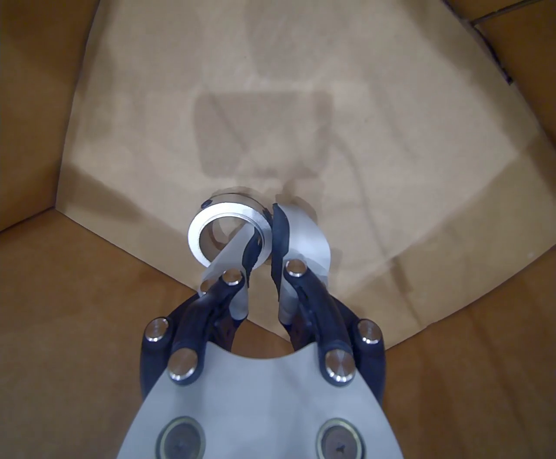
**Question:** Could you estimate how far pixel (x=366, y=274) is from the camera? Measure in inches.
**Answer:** 5.3

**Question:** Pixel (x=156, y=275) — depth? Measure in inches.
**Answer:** 5.9

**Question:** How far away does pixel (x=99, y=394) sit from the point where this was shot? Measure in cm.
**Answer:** 8.9

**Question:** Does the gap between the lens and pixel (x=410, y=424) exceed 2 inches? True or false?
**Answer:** true

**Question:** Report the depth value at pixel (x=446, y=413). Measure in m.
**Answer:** 0.114

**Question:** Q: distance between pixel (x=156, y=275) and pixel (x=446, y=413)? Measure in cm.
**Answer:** 21.6

